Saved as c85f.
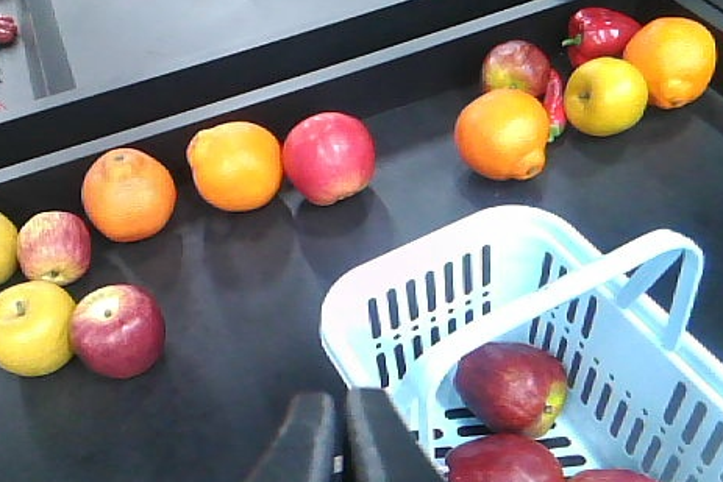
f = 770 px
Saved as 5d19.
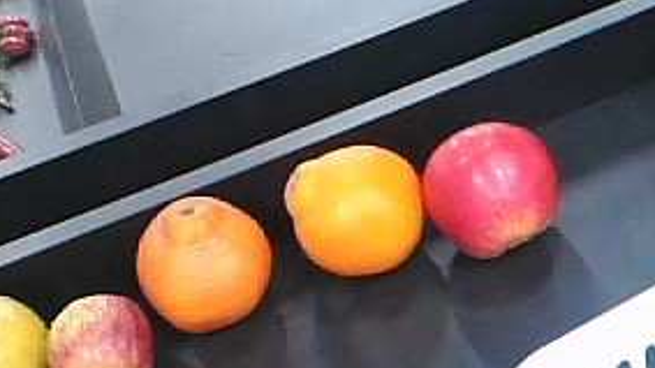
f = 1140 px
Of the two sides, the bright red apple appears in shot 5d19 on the right.
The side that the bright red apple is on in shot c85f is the left.
